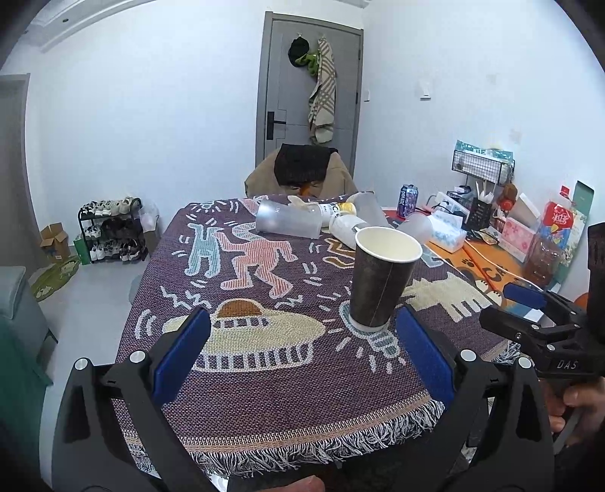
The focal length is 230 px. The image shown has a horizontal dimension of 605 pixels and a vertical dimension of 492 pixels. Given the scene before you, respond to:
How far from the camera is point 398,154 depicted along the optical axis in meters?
1.451

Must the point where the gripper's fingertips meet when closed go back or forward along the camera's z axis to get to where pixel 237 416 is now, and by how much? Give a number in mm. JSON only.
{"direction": "forward", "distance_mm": 59}

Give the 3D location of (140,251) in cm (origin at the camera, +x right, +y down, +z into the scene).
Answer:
(-136.5, 7.8, 161.9)

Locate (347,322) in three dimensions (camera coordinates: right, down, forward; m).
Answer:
(0.067, 0.120, 0.334)

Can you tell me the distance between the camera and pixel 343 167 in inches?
44.14

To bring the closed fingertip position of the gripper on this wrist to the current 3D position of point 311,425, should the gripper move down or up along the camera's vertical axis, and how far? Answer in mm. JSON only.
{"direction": "down", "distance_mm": 157}

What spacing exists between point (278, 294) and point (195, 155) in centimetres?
170.6

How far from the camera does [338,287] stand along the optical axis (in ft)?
1.332

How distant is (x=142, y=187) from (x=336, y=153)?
1.601m

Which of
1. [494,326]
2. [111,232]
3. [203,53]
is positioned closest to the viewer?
[494,326]

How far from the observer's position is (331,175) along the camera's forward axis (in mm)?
1117

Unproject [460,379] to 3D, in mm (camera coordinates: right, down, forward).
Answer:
(55, 48, 57)

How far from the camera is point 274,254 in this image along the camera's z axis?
0.493 m

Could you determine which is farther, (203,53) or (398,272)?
(203,53)

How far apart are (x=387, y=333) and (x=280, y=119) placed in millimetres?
1820

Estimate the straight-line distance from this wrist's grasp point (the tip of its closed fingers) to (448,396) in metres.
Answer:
0.093

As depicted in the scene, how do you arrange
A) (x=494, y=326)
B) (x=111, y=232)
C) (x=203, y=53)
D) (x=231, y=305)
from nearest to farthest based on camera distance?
(x=494, y=326), (x=231, y=305), (x=203, y=53), (x=111, y=232)

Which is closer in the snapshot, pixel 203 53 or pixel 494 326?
pixel 494 326

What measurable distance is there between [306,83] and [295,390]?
2.024 meters

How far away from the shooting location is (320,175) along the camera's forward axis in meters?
1.163

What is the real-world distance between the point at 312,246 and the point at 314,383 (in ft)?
1.095

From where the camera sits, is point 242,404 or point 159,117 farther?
point 159,117

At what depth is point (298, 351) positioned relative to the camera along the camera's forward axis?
0.924 feet

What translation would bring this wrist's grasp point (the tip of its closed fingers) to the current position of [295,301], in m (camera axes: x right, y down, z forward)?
(-0.012, 0.061, 0.237)

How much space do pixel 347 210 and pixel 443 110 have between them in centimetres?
99.8

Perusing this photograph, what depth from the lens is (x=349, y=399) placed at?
21.7cm

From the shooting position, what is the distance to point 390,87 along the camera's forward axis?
1.347 metres
